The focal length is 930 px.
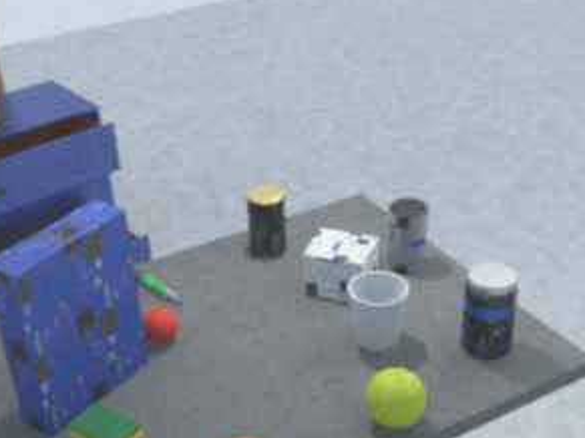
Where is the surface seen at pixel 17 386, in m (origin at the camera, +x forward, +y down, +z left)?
(1.277, 0.233, 0.382)

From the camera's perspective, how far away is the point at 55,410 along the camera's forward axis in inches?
50.32

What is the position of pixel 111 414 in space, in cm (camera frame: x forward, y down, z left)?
(128.9, 27.5, 25.4)

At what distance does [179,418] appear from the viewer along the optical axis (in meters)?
1.313

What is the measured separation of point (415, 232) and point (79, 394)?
2.020 ft

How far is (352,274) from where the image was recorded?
59.80 inches

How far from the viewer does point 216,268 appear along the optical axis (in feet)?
5.436

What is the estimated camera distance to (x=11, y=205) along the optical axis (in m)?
2.470

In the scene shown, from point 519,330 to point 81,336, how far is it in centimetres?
67.9

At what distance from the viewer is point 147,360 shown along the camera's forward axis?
142.4 centimetres

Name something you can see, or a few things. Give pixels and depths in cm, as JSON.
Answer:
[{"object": "sponge", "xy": [103, 428], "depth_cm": 126.5}, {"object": "box", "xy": [338, 262], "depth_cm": 151.8}, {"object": "jar", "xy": [489, 310], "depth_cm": 135.0}, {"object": "can", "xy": [407, 236], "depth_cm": 157.1}]

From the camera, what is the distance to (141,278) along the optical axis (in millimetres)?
1610

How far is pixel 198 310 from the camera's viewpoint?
1.545m
